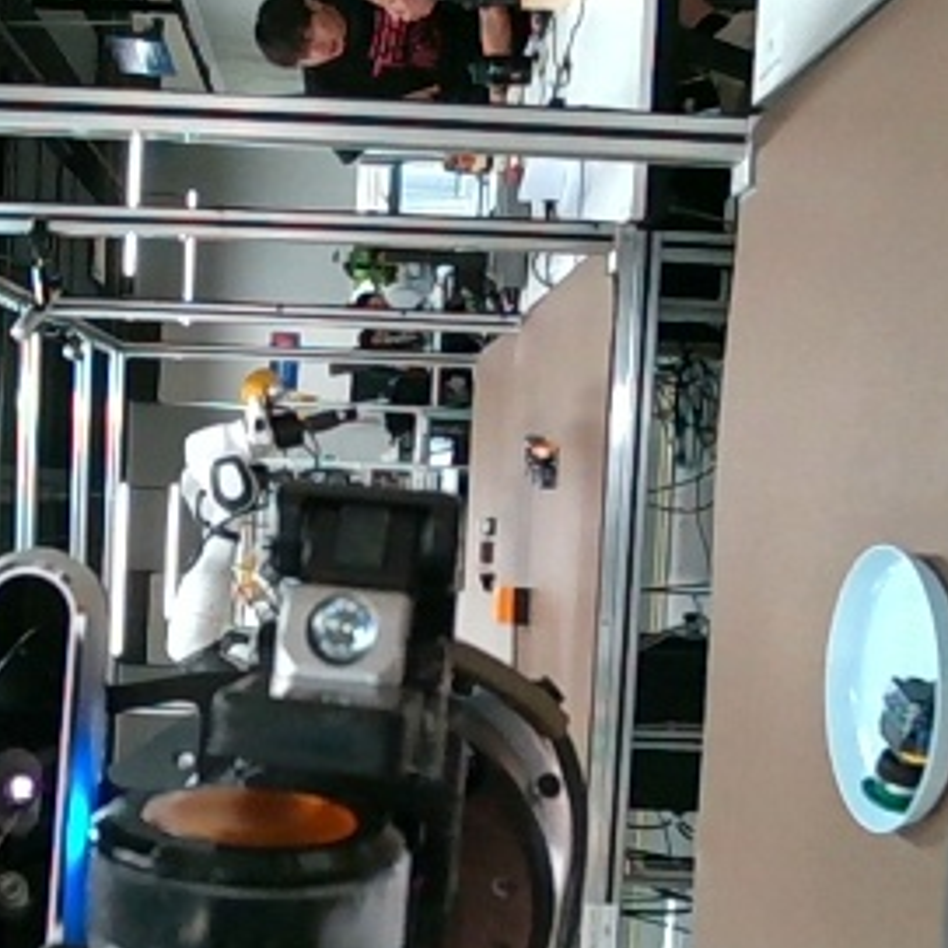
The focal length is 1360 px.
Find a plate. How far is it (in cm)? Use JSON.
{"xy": [893, 638], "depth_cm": 85.7}
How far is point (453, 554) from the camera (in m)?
0.220
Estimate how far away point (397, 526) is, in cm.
21.4
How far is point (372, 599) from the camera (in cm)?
21.0
